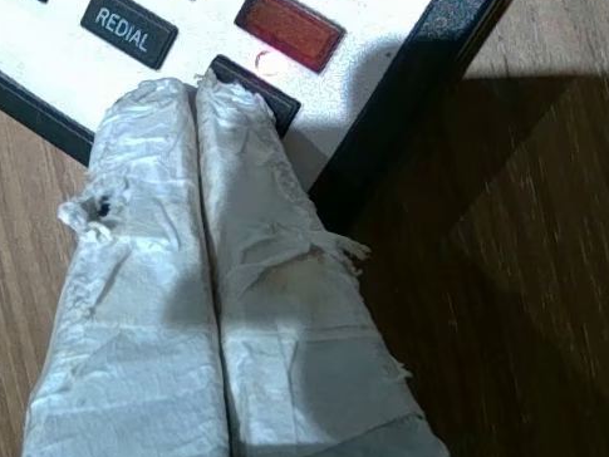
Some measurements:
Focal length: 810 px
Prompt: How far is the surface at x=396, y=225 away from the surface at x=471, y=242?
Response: Roughly 1.3 cm.

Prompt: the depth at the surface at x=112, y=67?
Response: Roughly 12.6 cm.

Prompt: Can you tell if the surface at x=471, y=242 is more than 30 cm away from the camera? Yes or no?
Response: No.

